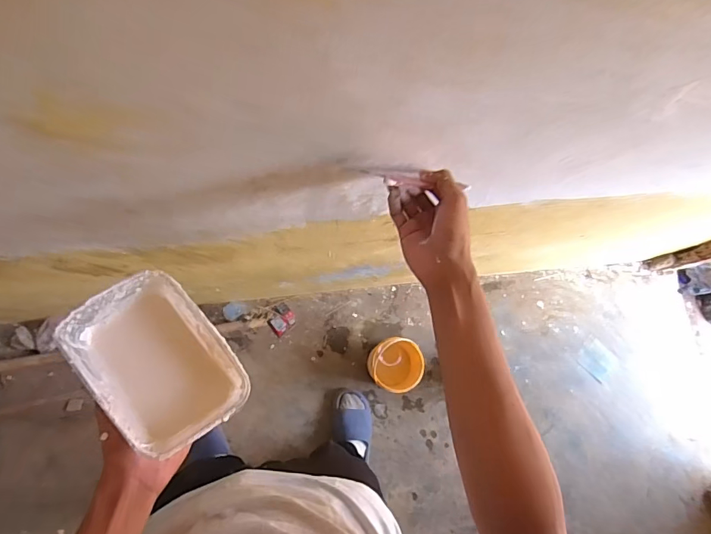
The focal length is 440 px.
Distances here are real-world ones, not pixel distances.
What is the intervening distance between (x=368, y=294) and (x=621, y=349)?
2.929 ft

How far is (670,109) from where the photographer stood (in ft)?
1.561

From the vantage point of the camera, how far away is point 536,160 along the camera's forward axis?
58.4cm

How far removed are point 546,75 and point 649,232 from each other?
4.323 ft

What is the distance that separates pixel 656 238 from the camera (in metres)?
1.439

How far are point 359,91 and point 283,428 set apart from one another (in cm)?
129.2

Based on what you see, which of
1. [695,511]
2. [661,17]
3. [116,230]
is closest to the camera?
[661,17]

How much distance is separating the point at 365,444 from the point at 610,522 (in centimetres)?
89.2

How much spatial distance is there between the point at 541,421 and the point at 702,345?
25.32 inches

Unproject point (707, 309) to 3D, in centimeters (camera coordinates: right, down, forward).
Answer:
(124.2, 15.0, 156.3)

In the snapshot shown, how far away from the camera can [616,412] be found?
1500 mm

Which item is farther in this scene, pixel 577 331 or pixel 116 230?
pixel 577 331

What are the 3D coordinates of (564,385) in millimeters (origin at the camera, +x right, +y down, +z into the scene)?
(716, 407, 1516)

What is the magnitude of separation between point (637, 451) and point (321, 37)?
1708mm

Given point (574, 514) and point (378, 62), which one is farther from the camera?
point (574, 514)

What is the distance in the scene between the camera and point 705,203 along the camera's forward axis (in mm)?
1263

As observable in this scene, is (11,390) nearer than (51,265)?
No

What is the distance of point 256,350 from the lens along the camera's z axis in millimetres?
1440

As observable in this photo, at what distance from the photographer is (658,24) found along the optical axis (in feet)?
1.114

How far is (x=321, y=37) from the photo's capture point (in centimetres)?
30.7

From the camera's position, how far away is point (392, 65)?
1.144ft

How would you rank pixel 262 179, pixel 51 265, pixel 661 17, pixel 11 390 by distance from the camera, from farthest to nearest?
pixel 11 390 → pixel 51 265 → pixel 262 179 → pixel 661 17

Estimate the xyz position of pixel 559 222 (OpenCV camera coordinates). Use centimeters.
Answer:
(40.6, -8.9, 88.0)
